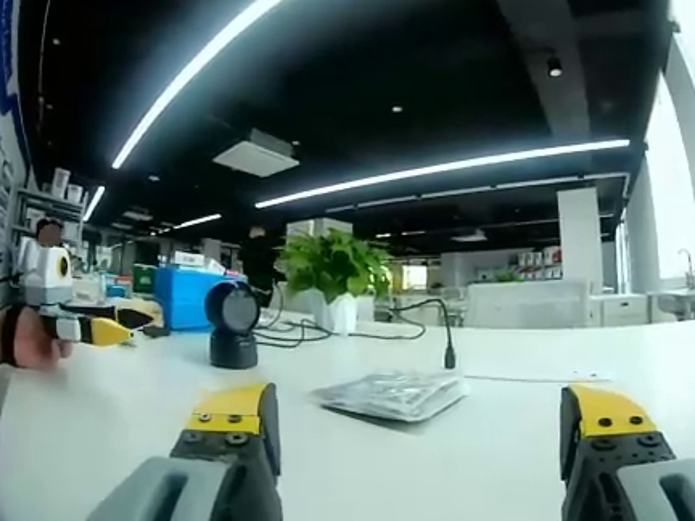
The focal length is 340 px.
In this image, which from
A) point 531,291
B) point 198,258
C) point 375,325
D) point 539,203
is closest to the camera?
point 198,258

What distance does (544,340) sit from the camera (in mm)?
706

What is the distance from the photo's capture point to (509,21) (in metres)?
1.810

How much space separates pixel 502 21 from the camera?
185.5cm

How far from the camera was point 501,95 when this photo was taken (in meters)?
2.711

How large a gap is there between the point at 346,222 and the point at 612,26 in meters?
4.828

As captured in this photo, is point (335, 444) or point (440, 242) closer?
point (335, 444)

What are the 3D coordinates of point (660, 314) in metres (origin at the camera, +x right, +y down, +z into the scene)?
(2.083, 0.449, 1.588)

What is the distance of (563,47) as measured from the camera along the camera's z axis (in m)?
1.882

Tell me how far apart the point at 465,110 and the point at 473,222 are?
94.27 inches

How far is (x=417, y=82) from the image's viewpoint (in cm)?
276.5

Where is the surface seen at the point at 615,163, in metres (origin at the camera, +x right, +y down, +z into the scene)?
(3.531, -1.280, 3.400)

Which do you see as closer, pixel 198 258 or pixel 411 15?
pixel 198 258

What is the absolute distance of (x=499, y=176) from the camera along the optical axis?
4.301m

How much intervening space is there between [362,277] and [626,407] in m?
0.901

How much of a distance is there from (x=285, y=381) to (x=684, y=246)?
309.6 cm

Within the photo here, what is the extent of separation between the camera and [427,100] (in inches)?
117.67

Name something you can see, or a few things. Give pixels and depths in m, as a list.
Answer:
- green plant [328,269]: 0.982 m
- blue box [184,295]: 0.754 m
- sheet goods [391,394]: 0.332 m
- stand [234,322]: 0.516 m
